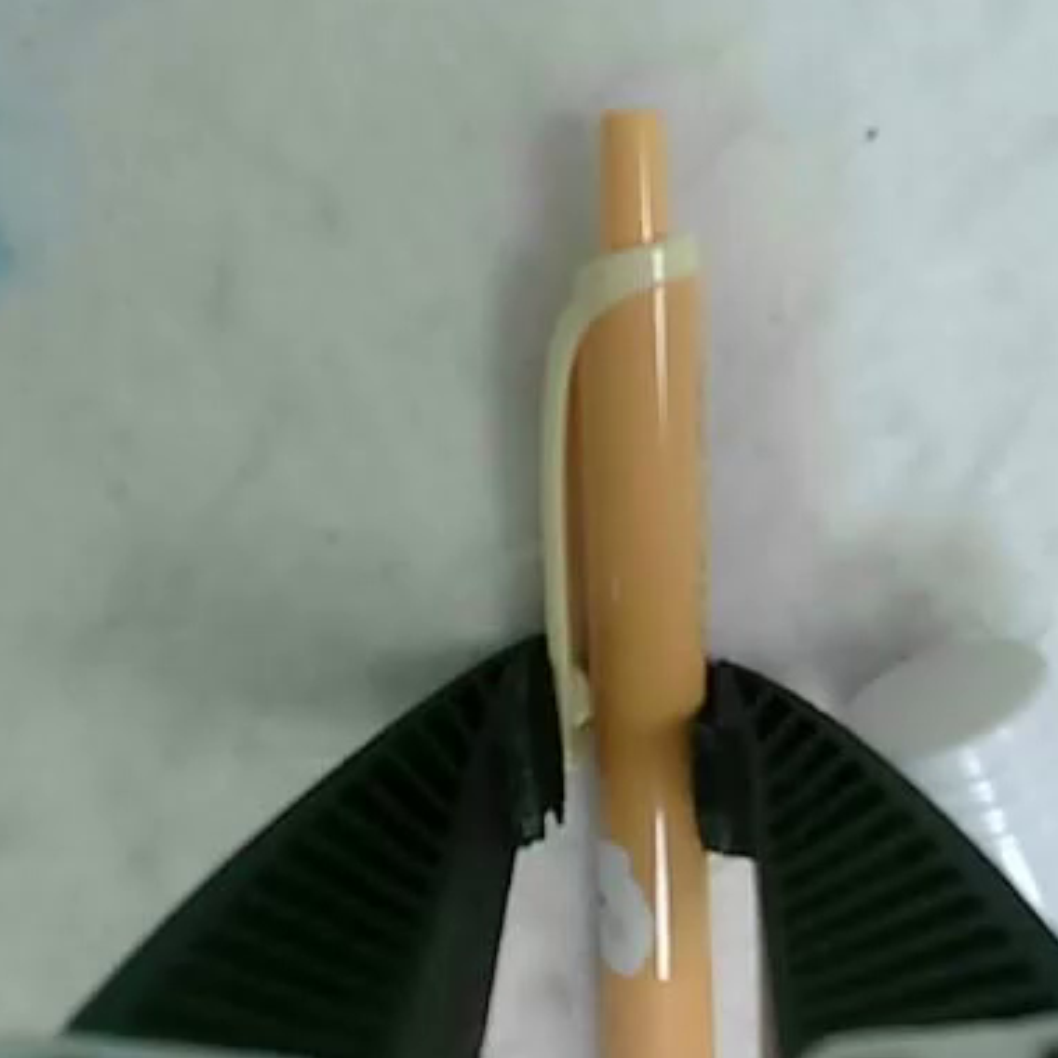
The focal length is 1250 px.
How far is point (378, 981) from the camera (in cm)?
8.7
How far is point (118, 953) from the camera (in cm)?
13.1
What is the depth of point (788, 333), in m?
0.122
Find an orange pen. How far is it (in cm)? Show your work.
Position in the image: (640, 484)
Opposite edges: (552, 646), (706, 644)
Span in pixels = √((706 − 552)² + (646 − 644)²) = 154 px
Actual span ≈ 1.5 cm
Depth = focal length × actual span / span in pixels = 1250 × 1.5 / 154 = 12.2 cm
